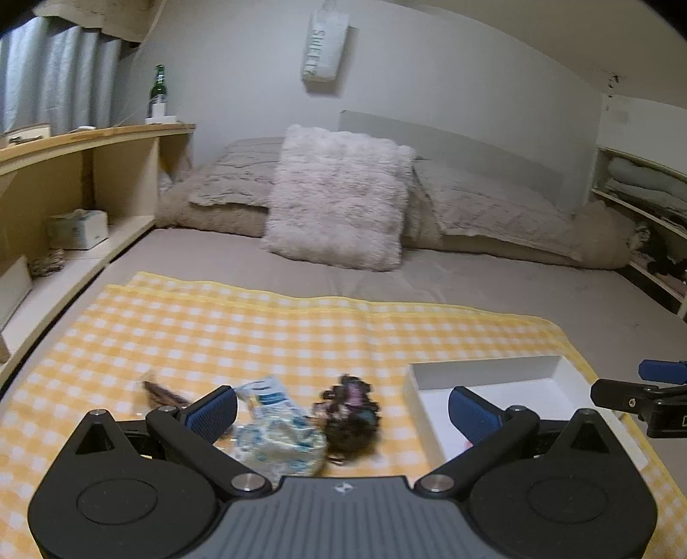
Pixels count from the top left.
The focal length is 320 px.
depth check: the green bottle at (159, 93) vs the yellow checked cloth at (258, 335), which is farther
The green bottle.
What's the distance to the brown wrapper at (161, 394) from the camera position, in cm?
Approx. 31.6 centimetres.
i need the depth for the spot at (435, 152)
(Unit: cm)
Approx. 116.7 centimetres.
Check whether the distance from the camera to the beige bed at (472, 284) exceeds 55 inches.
Nope.
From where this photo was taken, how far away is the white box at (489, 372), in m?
Approx. 0.457 metres.
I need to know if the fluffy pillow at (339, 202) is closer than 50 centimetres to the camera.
Nope.
